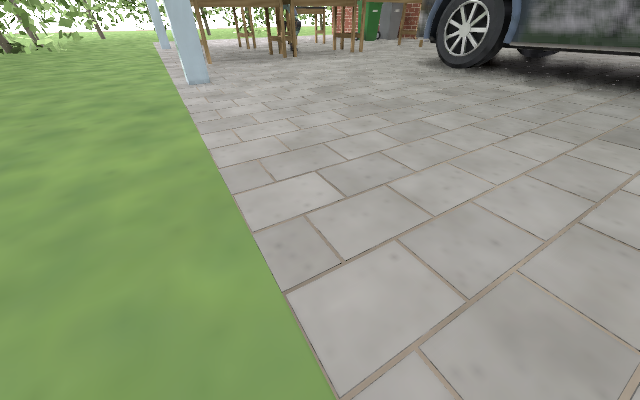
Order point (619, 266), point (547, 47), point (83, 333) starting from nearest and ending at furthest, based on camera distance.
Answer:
1. point (83, 333)
2. point (619, 266)
3. point (547, 47)

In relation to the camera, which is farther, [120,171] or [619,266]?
[120,171]

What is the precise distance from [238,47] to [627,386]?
663.0 cm

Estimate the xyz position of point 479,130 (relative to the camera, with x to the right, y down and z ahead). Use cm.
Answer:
(77.0, -33.6, 118.4)

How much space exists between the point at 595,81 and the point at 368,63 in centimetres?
211.9

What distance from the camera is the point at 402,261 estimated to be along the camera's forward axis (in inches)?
21.55

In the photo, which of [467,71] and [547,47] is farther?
[467,71]

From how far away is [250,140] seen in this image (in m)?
1.126

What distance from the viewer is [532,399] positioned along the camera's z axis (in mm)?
346

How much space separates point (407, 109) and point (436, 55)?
9.858 feet

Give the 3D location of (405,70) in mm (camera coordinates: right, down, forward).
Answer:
(916, -1388, 2627)

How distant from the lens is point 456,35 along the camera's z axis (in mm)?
2537

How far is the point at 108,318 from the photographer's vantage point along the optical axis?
0.450 m

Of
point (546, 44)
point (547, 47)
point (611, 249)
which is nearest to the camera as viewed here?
point (611, 249)

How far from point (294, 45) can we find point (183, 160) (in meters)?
3.473

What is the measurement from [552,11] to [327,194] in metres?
2.528

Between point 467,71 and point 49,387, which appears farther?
point 467,71

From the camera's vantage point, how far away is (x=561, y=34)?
1877 millimetres

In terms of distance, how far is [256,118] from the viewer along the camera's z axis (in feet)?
4.528

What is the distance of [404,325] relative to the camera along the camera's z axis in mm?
433

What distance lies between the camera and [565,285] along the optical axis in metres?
0.493

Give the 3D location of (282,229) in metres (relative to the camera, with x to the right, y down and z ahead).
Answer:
(-0.098, 0.077, 0.637)

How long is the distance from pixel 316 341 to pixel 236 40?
9.253 metres
